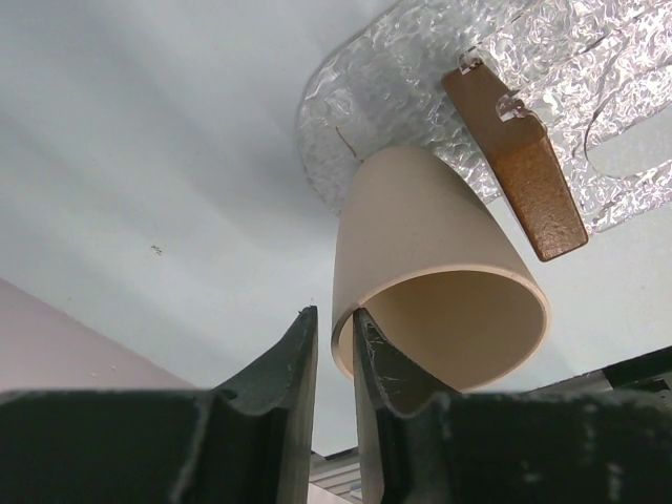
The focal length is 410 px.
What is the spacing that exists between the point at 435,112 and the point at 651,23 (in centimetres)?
9.6

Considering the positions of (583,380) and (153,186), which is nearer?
(153,186)

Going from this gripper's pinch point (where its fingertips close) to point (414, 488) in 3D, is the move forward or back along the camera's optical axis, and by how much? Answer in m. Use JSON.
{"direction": "back", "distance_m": 0.101}

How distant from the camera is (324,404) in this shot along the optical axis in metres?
0.396

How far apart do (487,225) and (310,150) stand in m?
0.105

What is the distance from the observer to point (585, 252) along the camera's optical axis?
0.269 metres

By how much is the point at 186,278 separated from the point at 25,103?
5.06 inches

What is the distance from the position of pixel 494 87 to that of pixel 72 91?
0.185 m

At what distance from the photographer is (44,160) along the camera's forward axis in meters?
0.211

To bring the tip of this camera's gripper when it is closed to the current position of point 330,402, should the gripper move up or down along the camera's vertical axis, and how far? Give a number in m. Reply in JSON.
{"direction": "down", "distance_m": 0.124}

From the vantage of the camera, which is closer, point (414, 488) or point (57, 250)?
point (414, 488)

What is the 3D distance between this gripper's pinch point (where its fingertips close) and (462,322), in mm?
66

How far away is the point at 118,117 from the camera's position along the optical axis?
198 millimetres

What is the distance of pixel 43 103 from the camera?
0.192 meters

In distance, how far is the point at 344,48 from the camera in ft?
0.593

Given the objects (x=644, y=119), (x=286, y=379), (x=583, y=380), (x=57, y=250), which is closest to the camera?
(x=286, y=379)

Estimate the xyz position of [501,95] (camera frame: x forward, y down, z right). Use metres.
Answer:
(0.140, -0.055, 0.056)

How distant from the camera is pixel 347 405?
40.0 cm

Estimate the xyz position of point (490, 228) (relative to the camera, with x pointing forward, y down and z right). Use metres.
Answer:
(0.146, -0.010, 0.054)

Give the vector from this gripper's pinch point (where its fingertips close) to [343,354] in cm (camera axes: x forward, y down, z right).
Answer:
(0.3, 1.9, 0.3)

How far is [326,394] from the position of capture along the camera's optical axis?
15.05 inches

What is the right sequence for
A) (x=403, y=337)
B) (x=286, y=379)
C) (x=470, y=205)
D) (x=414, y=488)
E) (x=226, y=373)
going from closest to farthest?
(x=414, y=488), (x=286, y=379), (x=470, y=205), (x=403, y=337), (x=226, y=373)

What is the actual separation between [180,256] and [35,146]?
0.310 ft

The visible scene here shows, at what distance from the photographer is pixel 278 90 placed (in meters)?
0.192

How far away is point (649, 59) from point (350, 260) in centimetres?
17.0

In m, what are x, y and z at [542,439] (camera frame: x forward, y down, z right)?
(0.032, 0.014, 0.016)

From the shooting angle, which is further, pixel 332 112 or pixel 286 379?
pixel 332 112
